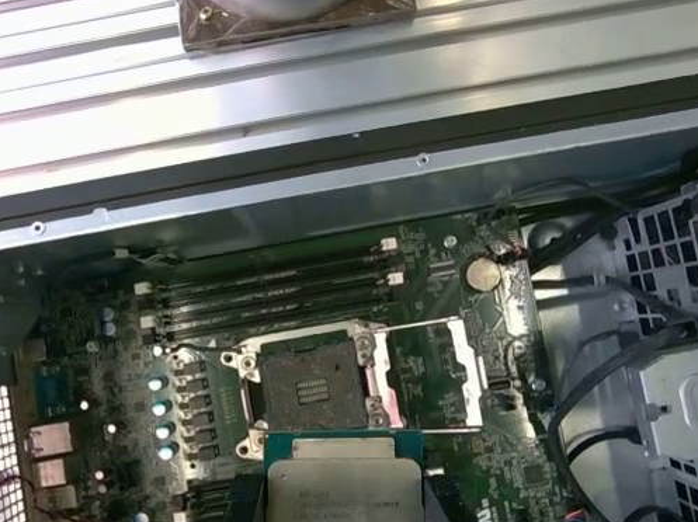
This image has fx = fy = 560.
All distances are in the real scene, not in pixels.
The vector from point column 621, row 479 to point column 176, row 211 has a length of 317 mm.
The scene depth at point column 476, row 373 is 339 mm.
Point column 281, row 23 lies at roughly 373 mm from the camera.
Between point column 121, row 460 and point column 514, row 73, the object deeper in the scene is point column 514, row 73.
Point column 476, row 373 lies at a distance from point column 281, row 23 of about 259 mm.
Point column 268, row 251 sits 340 mm from the camera.
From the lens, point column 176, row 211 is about 194 mm away.
